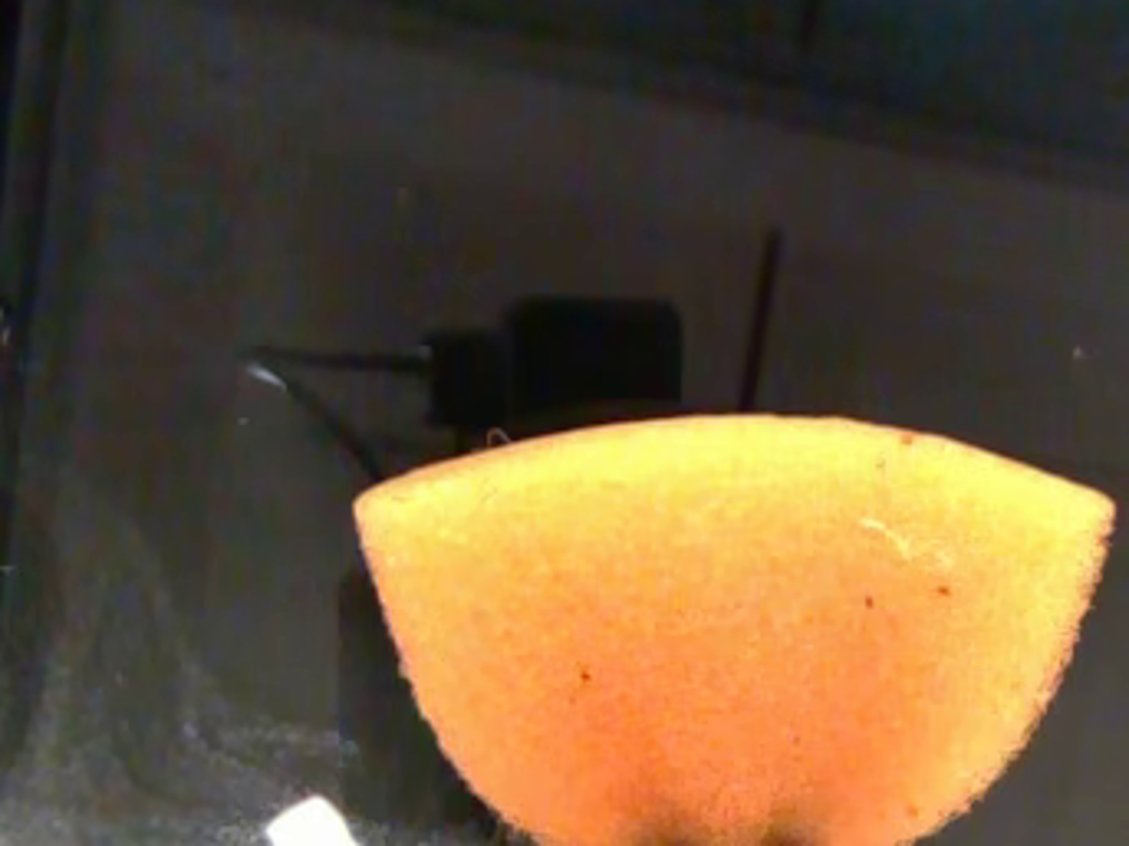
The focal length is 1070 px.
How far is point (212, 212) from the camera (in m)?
0.12
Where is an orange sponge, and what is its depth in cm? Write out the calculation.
Pixel: (735, 633)
Edge pixels: (453, 462), (937, 831)
Size in pixels = √((937 − 453)² + (831 − 462)²) = 609 px
True size ≈ 5.1 cm
Distance from the camera = focal length × true size ÷ size in pixels = 1070 × 5.1 ÷ 609 = 9.0 cm
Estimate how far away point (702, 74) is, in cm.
12.8
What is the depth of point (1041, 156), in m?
0.14
